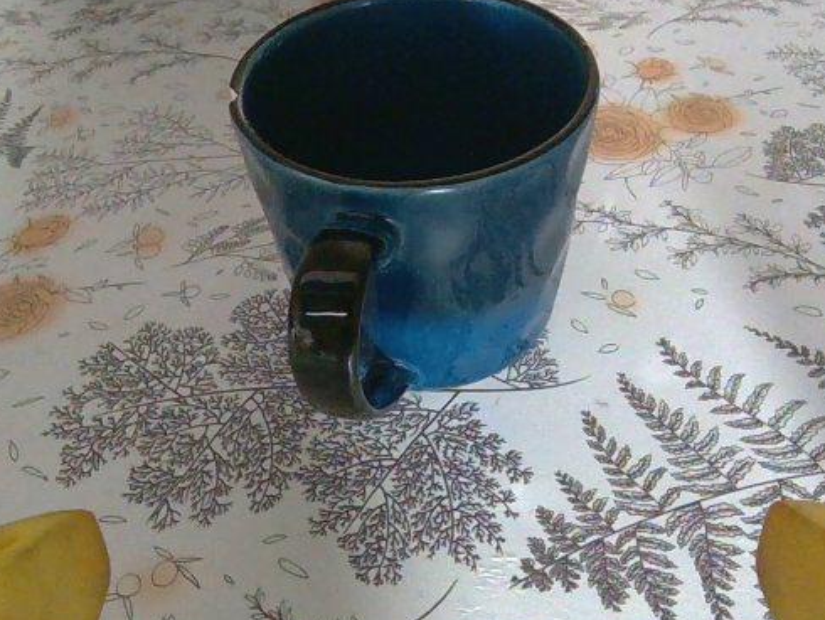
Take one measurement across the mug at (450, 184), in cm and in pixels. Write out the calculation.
Physical span ≈ 7.8 cm
Opposite edges: (271, 227), (589, 151)
Span in the image = √((589 − 271)² + (227 − 151)²) = 327 px
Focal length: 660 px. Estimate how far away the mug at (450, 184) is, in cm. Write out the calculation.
Distance from the camera = focal length × physical span / span in the image = 660 × 7.8 / 327 = 15.7 cm
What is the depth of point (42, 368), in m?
0.21
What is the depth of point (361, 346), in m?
0.13
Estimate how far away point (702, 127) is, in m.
0.28
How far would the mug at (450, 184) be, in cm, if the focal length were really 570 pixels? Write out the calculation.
Distance from the camera = focal length × physical span / span in the image = 570 × 7.8 / 327 = 13.6 cm
